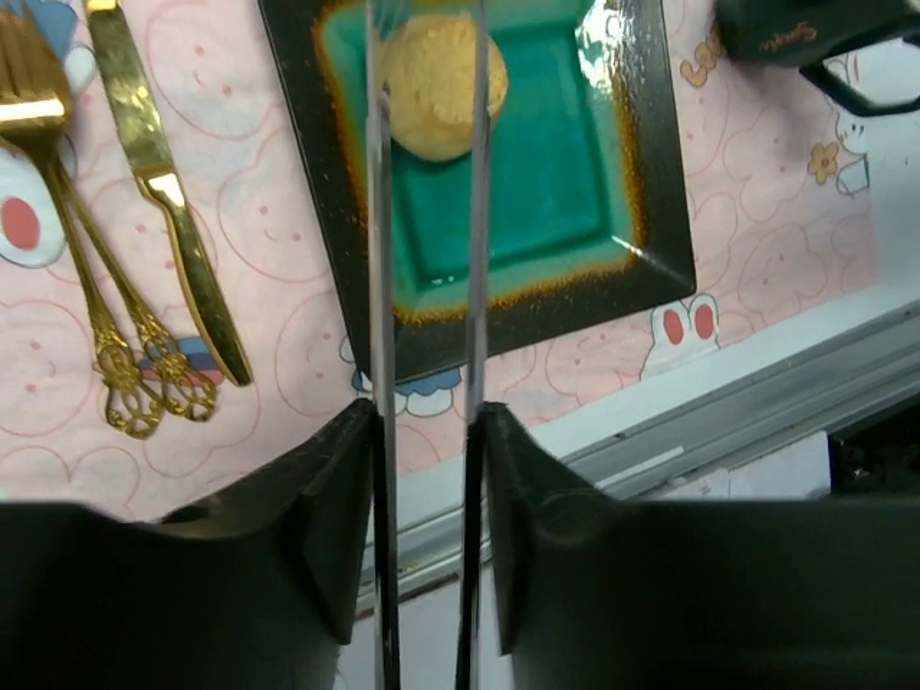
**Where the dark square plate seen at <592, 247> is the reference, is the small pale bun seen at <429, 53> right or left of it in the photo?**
left

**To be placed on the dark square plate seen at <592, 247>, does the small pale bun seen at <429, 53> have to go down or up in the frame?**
down

